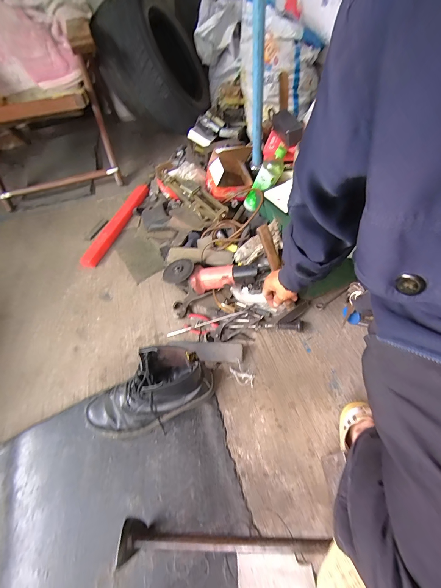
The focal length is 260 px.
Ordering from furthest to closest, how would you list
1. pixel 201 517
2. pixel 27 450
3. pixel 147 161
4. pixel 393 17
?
pixel 147 161, pixel 27 450, pixel 201 517, pixel 393 17

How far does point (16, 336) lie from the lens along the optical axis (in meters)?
0.710

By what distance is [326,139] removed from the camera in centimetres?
20.5

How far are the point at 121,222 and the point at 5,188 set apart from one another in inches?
16.65

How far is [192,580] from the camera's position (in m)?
0.421

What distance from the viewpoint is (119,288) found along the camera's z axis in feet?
2.645

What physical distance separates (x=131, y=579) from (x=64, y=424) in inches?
11.99

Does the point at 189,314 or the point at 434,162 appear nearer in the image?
the point at 434,162

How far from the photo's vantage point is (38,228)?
0.943 metres

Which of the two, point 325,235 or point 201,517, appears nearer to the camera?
point 325,235

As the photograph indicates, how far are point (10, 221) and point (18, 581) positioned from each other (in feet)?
3.344

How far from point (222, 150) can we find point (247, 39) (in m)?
0.318

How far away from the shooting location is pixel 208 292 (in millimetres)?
759

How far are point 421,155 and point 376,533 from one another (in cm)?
26.5

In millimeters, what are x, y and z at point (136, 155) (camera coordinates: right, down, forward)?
(-360, -594, 1126)

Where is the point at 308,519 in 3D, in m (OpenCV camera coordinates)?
(0.154, 0.397, 0.462)

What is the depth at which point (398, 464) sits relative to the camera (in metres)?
0.213

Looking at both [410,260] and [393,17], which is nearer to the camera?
[393,17]

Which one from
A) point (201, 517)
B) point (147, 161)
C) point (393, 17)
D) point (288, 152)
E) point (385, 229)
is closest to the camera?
point (393, 17)

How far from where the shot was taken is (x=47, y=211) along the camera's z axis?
3.269ft

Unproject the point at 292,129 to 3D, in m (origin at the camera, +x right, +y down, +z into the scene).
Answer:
(0.192, -0.437, 0.699)

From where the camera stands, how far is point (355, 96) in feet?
0.554

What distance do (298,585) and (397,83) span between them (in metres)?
0.633
